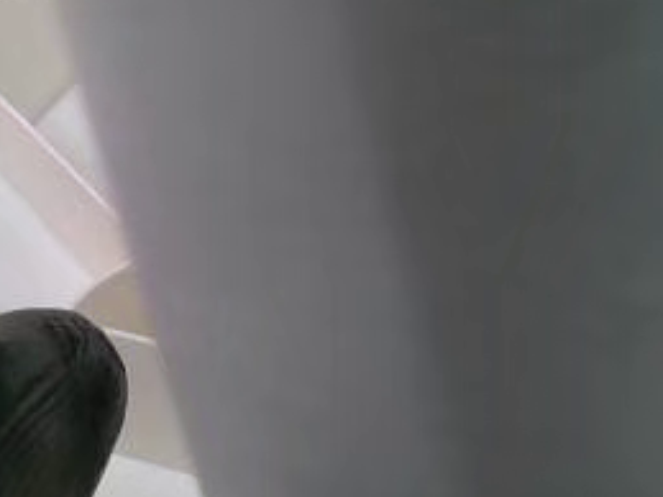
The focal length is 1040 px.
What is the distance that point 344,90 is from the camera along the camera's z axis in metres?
0.045

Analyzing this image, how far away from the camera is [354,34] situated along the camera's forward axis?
43 millimetres

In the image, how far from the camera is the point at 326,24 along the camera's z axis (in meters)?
0.043

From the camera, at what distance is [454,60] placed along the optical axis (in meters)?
0.044

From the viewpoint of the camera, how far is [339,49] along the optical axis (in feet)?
0.144

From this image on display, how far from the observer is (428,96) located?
4.5cm
